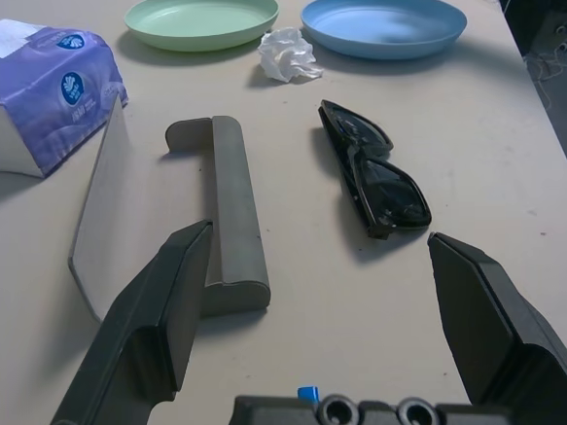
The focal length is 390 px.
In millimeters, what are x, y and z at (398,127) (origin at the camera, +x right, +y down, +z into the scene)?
(99, -73, 332)

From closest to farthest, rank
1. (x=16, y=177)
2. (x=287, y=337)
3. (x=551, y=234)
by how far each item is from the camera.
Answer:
1. (x=287, y=337)
2. (x=551, y=234)
3. (x=16, y=177)

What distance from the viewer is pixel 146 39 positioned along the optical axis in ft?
1.455

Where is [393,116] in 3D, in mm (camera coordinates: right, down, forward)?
(99, -87, 347)

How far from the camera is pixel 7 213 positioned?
26.5 cm

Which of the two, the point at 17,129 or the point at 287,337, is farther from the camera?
the point at 17,129

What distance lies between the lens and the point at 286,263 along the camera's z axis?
0.228 meters

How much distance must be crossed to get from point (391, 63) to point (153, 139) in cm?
27.1

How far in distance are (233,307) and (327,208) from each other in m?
0.098

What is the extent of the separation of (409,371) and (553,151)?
23.9 centimetres

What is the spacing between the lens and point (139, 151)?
1.032 ft

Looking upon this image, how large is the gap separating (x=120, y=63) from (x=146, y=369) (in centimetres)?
43.7

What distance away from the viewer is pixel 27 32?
0.317 meters

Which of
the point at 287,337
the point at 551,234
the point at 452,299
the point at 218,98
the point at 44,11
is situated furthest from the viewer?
the point at 44,11

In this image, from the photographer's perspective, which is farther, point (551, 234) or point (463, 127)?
point (463, 127)

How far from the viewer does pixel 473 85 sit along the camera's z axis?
1.270ft

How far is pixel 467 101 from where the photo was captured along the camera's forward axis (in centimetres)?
36.3

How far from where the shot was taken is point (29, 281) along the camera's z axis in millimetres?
223

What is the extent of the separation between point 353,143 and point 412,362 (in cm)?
16.1

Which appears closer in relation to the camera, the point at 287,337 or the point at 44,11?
the point at 287,337

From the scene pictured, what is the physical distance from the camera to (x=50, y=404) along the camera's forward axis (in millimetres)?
173

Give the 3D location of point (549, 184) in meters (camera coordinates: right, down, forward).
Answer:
(0.195, -0.021, 0.276)
